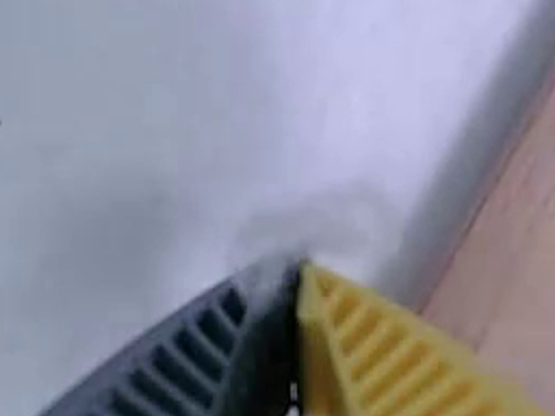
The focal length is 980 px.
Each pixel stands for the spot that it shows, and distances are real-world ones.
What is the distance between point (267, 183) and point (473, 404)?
0.175ft

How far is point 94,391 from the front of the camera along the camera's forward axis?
102mm

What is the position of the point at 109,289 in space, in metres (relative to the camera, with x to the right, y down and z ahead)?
(-0.024, 0.012, 0.145)

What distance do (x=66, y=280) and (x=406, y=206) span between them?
5.0 cm

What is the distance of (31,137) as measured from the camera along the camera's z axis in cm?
14.4

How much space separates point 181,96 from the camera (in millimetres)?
142

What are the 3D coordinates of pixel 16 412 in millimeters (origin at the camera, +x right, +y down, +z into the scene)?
(-37, 29, 148)

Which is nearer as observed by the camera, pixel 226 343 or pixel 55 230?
pixel 226 343

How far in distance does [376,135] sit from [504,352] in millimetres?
37

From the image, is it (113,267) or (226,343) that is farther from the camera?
(113,267)

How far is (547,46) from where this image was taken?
141mm

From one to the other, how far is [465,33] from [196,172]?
0.145 feet

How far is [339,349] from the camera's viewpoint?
0.111m

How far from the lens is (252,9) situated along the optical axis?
5.55 inches

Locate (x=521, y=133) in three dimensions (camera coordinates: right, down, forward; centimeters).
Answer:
(3.6, -1.1, 14.2)

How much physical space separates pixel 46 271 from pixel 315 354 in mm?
48

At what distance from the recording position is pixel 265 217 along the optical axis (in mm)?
144

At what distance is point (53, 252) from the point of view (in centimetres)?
14.5

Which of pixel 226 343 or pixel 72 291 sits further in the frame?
pixel 72 291

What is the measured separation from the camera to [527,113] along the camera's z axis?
14.2 centimetres
